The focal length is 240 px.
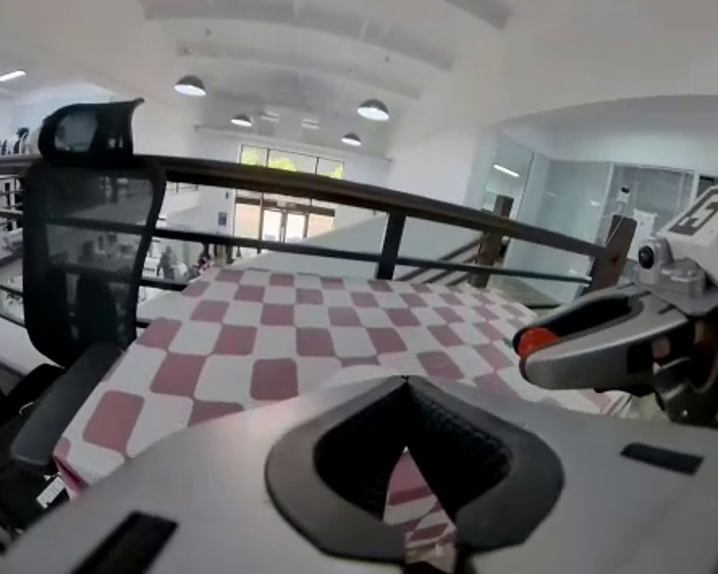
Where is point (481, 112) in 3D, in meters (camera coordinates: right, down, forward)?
(1.587, -2.374, 2.526)

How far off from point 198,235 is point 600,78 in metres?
2.866

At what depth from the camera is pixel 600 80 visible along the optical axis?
940 millimetres

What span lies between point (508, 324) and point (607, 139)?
303.0 cm

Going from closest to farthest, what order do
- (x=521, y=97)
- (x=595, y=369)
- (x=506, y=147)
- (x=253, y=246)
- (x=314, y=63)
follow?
(x=595, y=369)
(x=253, y=246)
(x=521, y=97)
(x=506, y=147)
(x=314, y=63)

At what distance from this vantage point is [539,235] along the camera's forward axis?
88.0 cm

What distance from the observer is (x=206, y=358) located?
0.349 metres

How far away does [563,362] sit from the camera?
0.336ft

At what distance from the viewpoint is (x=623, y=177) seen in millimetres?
1945

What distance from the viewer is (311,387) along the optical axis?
33.8cm

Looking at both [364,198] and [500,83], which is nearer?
[364,198]

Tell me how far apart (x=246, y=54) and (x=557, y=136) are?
5.713m

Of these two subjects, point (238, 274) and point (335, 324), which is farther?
point (238, 274)

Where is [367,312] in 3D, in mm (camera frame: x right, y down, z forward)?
(20, 60, 564)

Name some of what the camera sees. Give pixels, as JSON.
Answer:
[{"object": "strawberry", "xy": [534, 341]}]

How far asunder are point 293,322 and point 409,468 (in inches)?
12.93

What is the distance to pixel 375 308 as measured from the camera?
59.2 cm

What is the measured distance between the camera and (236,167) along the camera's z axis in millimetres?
628
